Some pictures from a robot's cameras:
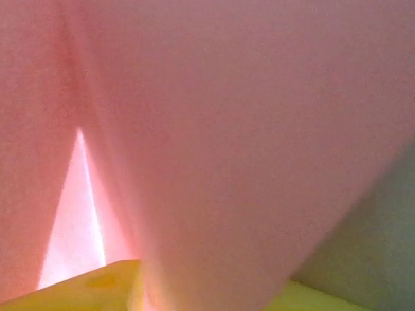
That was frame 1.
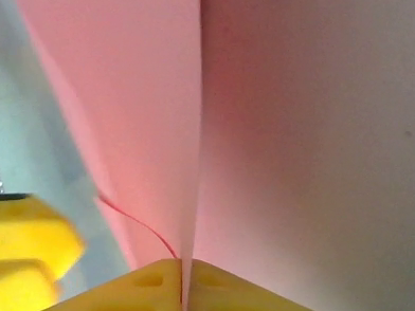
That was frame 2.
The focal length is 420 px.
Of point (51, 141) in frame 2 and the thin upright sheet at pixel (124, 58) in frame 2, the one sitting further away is point (51, 141) in frame 2.
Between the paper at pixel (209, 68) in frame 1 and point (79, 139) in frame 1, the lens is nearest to the paper at pixel (209, 68) in frame 1.
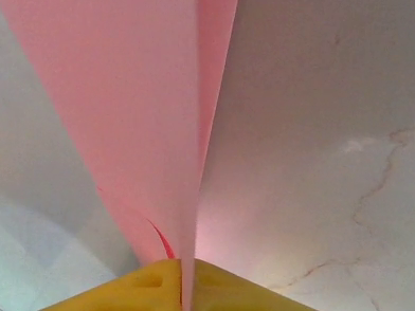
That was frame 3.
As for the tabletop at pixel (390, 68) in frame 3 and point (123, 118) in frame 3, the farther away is point (123, 118) in frame 3.
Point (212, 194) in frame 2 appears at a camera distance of 11.1 centimeters.
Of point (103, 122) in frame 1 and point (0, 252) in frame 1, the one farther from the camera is point (103, 122) in frame 1.
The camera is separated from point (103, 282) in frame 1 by 8.0 centimeters.
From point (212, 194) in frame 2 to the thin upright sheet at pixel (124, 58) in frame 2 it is 4.6 centimeters.
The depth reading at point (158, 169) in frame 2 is 12.9 centimeters.
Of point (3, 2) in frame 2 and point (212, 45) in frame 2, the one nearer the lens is point (212, 45) in frame 2.
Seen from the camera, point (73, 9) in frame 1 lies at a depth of 9.6 centimeters.
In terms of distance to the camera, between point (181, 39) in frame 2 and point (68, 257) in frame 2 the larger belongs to point (68, 257) in frame 2.
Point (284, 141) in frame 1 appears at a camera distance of 7.0 centimeters.
